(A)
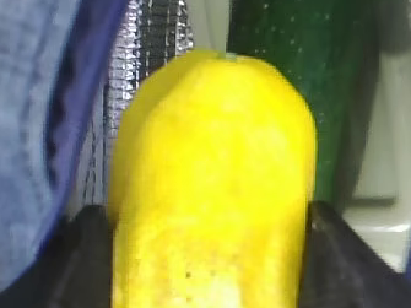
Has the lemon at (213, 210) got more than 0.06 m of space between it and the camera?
Yes.
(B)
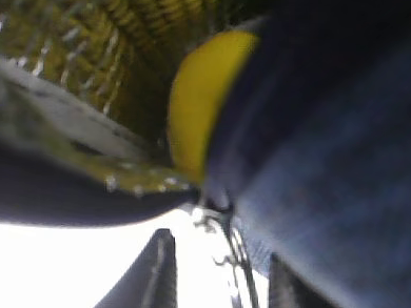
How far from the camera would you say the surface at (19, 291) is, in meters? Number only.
0.20
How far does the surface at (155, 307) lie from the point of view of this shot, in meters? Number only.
0.09
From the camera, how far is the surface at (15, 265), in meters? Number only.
0.20
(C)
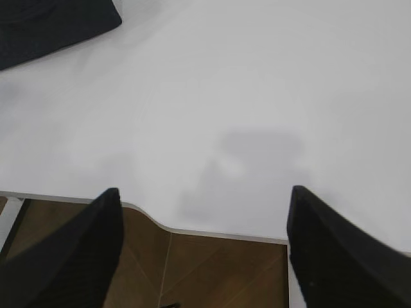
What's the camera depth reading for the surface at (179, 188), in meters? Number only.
0.37
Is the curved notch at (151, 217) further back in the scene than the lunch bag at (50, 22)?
No.
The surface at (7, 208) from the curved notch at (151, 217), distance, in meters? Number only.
1.06
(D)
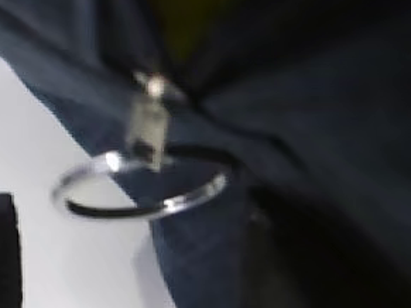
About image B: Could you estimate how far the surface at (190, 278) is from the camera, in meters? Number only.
0.18
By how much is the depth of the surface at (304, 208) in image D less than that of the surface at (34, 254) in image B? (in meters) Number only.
0.10
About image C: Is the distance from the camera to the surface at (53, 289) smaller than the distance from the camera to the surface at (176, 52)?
Yes.
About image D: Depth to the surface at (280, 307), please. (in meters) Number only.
0.10
